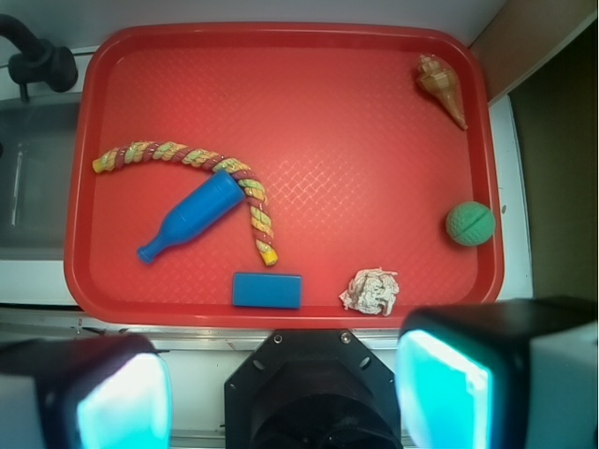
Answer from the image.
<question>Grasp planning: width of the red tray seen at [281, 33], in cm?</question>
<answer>Approx. 40.8 cm</answer>
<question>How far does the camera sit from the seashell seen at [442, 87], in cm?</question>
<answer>Approx. 30.5 cm</answer>
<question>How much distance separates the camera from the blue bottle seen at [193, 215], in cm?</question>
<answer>Approx. 26.4 cm</answer>
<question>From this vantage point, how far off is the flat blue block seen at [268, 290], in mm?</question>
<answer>Approx. 271 mm</answer>
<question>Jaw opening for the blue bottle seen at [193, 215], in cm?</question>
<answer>Approx. 3.2 cm</answer>
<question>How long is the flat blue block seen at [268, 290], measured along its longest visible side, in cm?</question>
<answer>Approx. 6.1 cm</answer>
